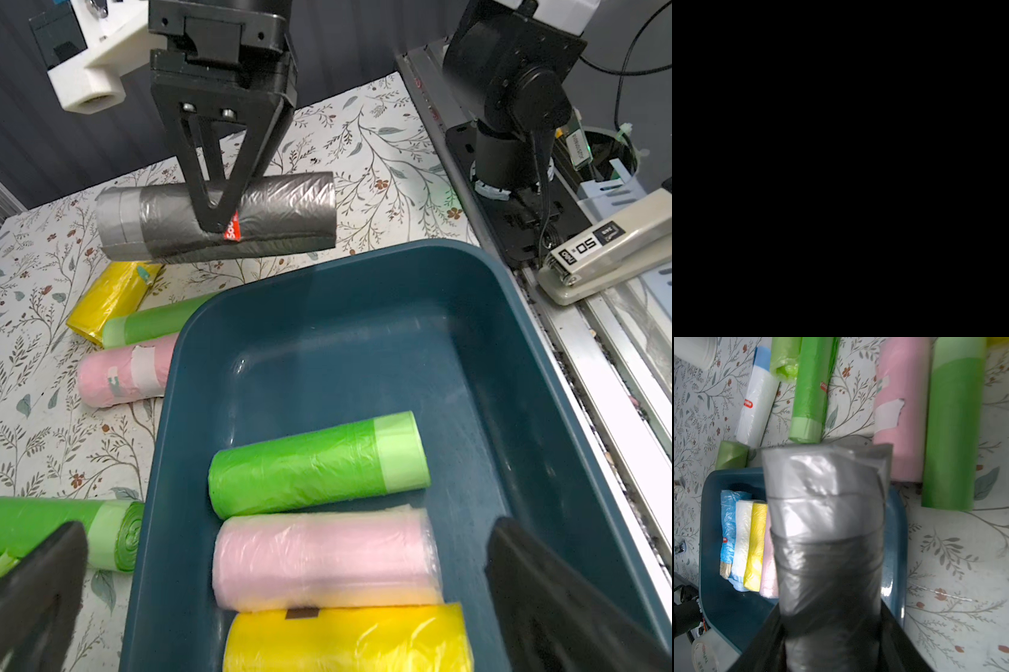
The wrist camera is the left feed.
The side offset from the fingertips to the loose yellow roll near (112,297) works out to 18 cm left.
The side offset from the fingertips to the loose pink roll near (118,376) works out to 15 cm left.
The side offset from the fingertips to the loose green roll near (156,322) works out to 12 cm left.
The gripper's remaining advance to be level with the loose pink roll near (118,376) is 24 cm.
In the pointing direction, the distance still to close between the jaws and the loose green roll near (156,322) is 29 cm.
